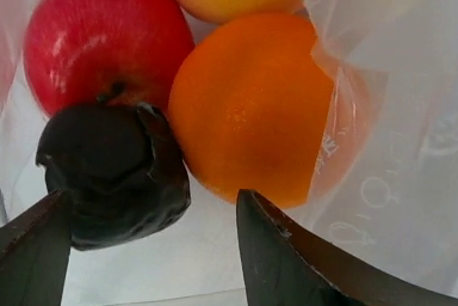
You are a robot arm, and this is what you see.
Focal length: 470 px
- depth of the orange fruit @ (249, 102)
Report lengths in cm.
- 16.4 centimeters
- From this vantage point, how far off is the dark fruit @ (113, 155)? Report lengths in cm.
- 16.0 centimeters
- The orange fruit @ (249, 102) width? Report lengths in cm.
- 5.8 centimeters
